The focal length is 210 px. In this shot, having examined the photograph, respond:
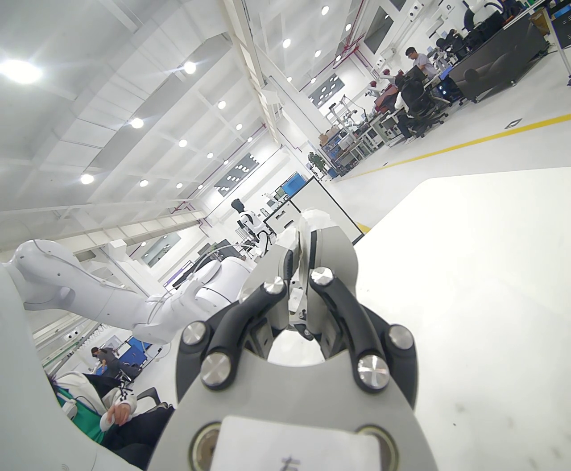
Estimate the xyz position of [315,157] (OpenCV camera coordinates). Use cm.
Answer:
(77.0, -189.5, 617.1)

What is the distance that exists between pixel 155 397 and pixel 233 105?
5.56 metres

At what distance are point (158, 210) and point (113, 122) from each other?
3308 mm

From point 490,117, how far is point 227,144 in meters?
5.59

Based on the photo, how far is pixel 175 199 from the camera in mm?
6228

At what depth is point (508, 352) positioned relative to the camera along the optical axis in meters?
0.18

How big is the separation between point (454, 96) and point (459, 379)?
550.9 cm

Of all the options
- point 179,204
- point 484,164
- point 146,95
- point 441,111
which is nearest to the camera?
point 484,164

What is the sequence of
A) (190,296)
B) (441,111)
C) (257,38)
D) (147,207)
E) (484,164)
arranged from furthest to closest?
(147,207) > (441,111) > (257,38) > (484,164) > (190,296)

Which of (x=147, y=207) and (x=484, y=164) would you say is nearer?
(x=484, y=164)

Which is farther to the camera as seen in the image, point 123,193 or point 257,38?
point 123,193

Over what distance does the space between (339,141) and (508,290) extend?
253.07 inches

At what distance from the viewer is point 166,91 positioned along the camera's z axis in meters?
3.53

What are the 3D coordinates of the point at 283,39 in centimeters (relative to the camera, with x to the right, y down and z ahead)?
(-12.2, -379.4, 421.9)

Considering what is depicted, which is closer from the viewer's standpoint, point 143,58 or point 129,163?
point 143,58

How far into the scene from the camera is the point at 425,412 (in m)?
0.19

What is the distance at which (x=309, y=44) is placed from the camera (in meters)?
4.92

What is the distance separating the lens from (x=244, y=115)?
18.583ft

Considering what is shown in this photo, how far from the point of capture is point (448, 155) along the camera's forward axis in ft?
8.31

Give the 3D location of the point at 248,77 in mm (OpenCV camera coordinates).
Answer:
(-916, -3244, 4636)

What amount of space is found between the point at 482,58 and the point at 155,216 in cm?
787.2

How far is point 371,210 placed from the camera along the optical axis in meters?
2.93

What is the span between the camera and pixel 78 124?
270.7 cm
